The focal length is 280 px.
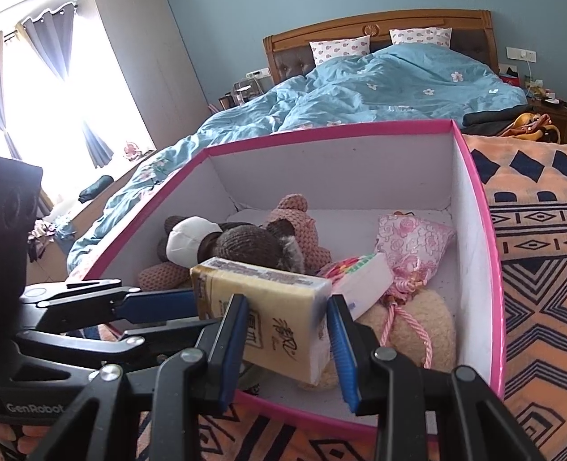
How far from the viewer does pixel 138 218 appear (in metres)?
0.253

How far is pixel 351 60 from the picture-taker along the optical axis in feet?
4.751

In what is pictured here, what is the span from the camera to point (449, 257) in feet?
0.709

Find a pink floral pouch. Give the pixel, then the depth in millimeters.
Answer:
[412, 239], 214 millimeters

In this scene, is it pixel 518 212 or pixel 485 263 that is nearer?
pixel 485 263

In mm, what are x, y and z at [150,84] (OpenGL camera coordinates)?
(-1228, 1346, -2068)

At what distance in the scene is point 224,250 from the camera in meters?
0.186

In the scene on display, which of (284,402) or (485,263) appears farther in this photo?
(284,402)

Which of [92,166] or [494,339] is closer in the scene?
[494,339]

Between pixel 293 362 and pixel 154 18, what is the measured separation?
3.045 m

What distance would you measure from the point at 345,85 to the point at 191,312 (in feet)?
3.840

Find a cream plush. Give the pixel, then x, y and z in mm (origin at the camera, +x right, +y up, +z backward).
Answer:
[412,324], at (79, -57, -149)

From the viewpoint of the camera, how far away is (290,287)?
115 millimetres

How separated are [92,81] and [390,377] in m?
2.740

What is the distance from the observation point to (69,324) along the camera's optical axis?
0.120 metres

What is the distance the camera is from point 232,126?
51.37 inches

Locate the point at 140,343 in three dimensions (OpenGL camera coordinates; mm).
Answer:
(-57, -45, -93)

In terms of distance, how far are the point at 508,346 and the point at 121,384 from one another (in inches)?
9.20

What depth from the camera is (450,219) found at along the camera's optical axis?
24.9 cm

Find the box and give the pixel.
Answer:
(475, 221)
